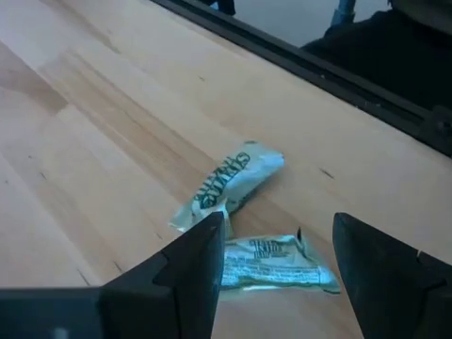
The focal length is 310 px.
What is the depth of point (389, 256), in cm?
7.1
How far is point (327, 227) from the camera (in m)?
0.126
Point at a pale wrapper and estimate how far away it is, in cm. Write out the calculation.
Position in the image: (271, 263)
Edge pixels: (280, 287), (282, 235)
Size in the image = sqrt((282 - 280)**2 + (287 - 235)**2) = 52 px
Real size ~ 1.8 cm
Distance from the camera = focal length * real size / size in the image = 310 * 1.8 / 52 = 10.7 cm
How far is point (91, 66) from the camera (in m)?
0.193
